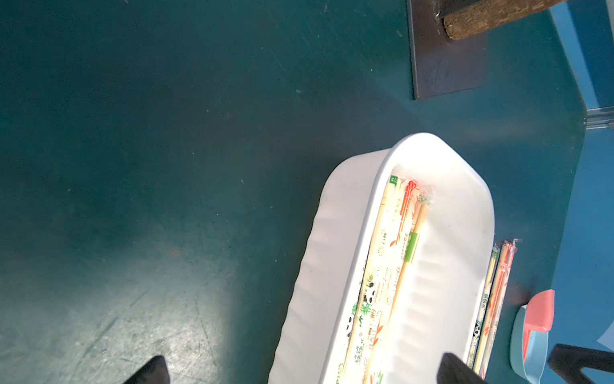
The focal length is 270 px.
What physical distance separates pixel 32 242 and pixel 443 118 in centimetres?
32.4

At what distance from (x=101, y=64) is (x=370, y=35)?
0.181 metres

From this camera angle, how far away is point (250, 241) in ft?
0.564

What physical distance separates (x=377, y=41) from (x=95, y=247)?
22.8 cm

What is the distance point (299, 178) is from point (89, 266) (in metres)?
0.123

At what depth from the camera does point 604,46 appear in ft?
1.544

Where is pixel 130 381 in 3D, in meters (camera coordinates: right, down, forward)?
(-0.050, 0.050, 0.075)

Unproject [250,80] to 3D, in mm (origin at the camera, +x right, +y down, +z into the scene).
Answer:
(-34, -63, 163)

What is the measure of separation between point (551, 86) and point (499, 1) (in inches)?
13.48

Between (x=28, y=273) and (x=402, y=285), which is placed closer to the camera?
(x=28, y=273)

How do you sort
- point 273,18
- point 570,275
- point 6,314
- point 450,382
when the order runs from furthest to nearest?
point 570,275, point 273,18, point 6,314, point 450,382

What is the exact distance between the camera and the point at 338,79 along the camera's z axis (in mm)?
200

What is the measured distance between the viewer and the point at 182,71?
0.141 m

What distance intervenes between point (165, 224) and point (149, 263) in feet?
0.066

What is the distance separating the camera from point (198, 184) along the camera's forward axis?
15.1 cm

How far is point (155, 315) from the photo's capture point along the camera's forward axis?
0.473 feet

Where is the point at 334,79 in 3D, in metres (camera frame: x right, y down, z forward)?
(0.020, -0.076, 0.198)

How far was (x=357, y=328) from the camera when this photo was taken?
226 millimetres

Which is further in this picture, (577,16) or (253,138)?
(577,16)

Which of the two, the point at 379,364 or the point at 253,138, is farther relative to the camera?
the point at 379,364

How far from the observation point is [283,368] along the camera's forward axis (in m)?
0.171

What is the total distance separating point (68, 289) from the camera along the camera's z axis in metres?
0.122

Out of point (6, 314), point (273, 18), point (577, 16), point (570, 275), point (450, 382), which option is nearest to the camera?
point (450, 382)
